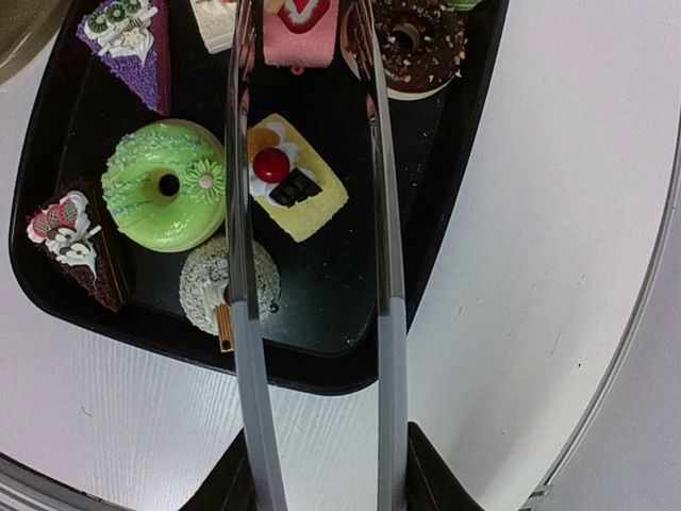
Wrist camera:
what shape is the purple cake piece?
It's a triangular wedge, like a cake slice.
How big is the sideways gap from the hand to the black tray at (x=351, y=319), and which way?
0.013 meters right
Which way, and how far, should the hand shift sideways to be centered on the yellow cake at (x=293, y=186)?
0.014 meters left
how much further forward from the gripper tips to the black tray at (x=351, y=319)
~0.119 meters
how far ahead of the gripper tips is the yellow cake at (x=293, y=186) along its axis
~0.081 meters
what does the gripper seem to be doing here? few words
Picking up toy pastries
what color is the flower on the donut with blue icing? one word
Green
